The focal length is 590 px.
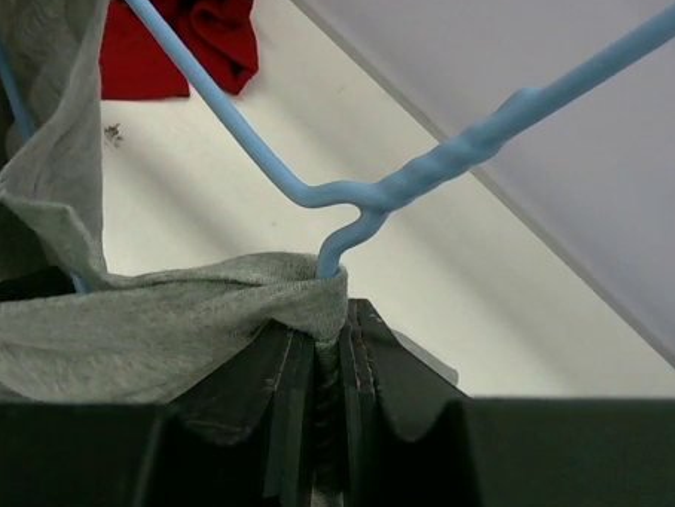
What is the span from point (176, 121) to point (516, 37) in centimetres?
31.1

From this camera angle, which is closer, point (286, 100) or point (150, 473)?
point (150, 473)

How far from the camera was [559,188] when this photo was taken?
1.961ft

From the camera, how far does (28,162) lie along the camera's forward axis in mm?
157

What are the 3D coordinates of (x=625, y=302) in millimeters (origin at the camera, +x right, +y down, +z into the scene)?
(310, 53, 636)

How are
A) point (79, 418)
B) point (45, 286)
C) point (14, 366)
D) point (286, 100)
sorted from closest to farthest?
point (79, 418)
point (14, 366)
point (45, 286)
point (286, 100)

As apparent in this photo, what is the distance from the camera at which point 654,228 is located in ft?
1.878

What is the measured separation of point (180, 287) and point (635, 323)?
24.30 inches

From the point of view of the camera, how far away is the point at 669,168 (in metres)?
0.528

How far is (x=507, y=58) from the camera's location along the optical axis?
541 millimetres

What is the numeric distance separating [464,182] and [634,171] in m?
0.156

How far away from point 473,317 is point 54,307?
43.2 cm

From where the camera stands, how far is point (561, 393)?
0.538 metres

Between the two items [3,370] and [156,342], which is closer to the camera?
[156,342]

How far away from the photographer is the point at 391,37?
588mm

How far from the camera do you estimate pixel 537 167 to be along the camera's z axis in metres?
0.596

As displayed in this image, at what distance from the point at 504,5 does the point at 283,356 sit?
0.499 meters

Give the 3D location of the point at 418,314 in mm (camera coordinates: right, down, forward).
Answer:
(68, 51, 500)

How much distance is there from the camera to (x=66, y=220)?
160 millimetres

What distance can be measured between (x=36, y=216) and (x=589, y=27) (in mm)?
477

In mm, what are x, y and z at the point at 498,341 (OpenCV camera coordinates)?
(144, 78, 529)

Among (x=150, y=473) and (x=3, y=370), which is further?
(x=3, y=370)

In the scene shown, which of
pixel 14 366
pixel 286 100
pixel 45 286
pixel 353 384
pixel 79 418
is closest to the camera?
pixel 79 418
